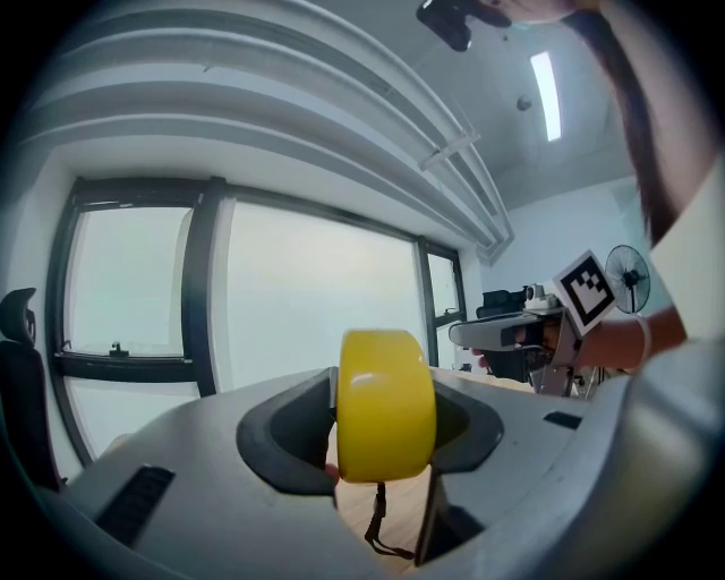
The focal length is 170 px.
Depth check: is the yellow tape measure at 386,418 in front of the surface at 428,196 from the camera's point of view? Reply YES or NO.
YES

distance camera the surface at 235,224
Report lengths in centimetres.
around 73.1 centimetres

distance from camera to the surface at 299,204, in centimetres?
around 90.9 centimetres

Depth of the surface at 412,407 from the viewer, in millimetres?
around 71 millimetres

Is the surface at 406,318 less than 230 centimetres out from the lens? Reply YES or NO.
YES

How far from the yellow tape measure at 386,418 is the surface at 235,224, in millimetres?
around 1037 millimetres

